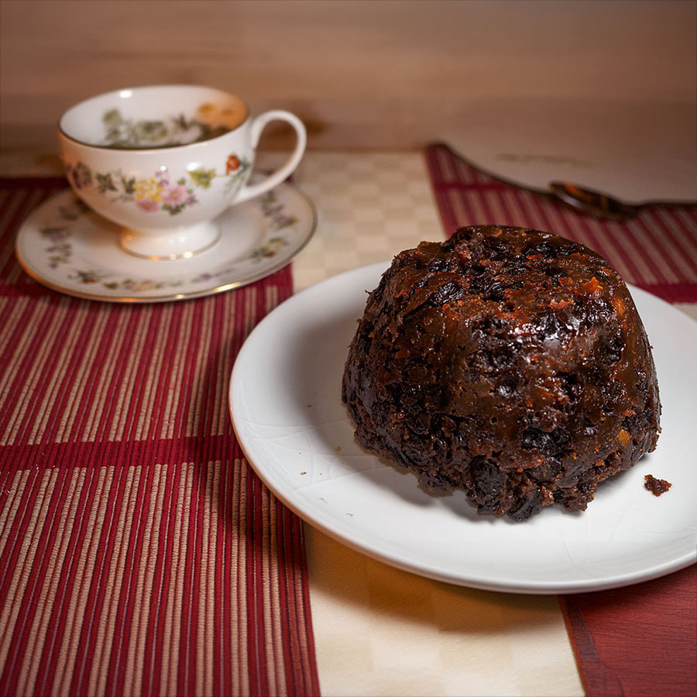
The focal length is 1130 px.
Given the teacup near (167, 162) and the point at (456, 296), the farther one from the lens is the teacup near (167, 162).
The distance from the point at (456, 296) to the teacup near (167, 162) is 6.8 in.
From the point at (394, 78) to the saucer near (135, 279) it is 8.6 in.
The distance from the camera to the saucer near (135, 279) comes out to 20.5 in.
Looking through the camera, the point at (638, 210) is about 23.2 in away.
